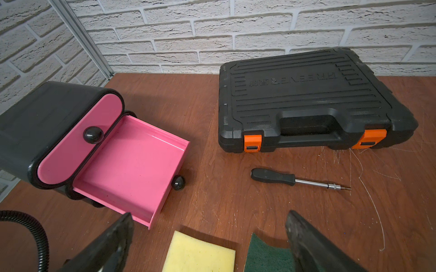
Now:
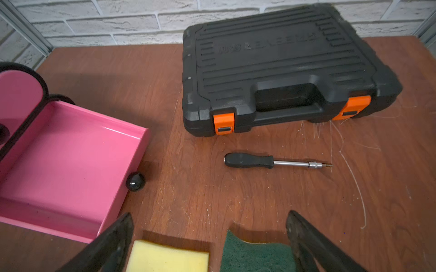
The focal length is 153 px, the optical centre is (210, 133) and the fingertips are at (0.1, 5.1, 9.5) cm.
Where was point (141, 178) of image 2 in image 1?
[183, 181]
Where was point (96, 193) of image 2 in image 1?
[148, 188]
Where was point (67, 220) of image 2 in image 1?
[127, 205]
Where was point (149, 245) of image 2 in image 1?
[186, 235]
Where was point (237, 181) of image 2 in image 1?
[262, 193]
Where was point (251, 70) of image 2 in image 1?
[277, 101]
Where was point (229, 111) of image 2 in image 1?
[257, 133]
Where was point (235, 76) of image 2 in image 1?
[263, 105]
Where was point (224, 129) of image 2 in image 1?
[252, 148]
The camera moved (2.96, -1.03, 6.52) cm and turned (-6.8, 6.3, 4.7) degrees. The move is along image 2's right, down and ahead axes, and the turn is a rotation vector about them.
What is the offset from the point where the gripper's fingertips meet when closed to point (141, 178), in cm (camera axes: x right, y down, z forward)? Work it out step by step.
Same point in image 1: (183, 181)
Lens distortion: small
With the camera's turn undone = (183, 181) rotated by (6.8, -6.3, -4.7) degrees = (170, 165)
Shift in x = 170 - 141 = 29 px
Pixels from centre = 170 - 210 = -40 px
Depth = (focal length * move right - pixels from centre * move ahead) / shift = (153 * 2.96 - (-40) * 6.52) / 29 = (452.88 - (-260.8)) / 29 = 713.68 / 29 = 24.6 cm
Right of the camera ≈ -11.0 cm
Down from the camera ≈ 6.8 cm
Offset = (right, down, depth) - fingertips = (-11.0, 6.8, 24.6) - (0.1, 5.1, 9.5) = (-11.1, 1.7, 15.1) cm
Between the fingers? no
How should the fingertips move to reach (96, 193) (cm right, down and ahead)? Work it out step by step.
Same point in image 1: (148, 188)
Lens distortion: small
With the camera's turn undone = (148, 188) rotated by (6.8, -6.3, -4.7) degrees = (134, 176)
Shift in x = 134 - 96 = 38 px
Pixels from centre = 134 - 210 = -76 px
Depth = (focal length * move right - pixels from centre * move ahead) / shift = (153 * 2.96 - (-76) * 6.52) / 38 = (452.88 - (-495.52)) / 38 = 948.4 / 38 = 25.0 cm
Right of the camera ≈ -18.5 cm
Down from the camera ≈ 9.2 cm
Offset = (right, down, depth) - fingertips = (-18.5, 9.2, 25.0) - (0.1, 5.1, 9.5) = (-18.6, 4.1, 15.5) cm
Between the fingers? no
